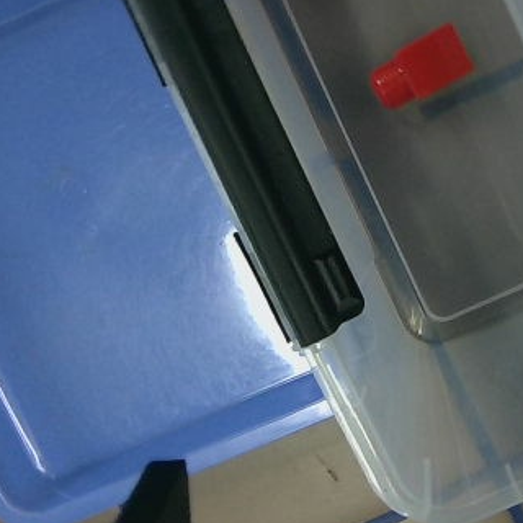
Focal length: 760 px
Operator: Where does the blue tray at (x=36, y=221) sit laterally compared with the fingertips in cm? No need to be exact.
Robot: left 23 cm
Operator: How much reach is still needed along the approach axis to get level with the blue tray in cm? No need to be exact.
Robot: 33 cm
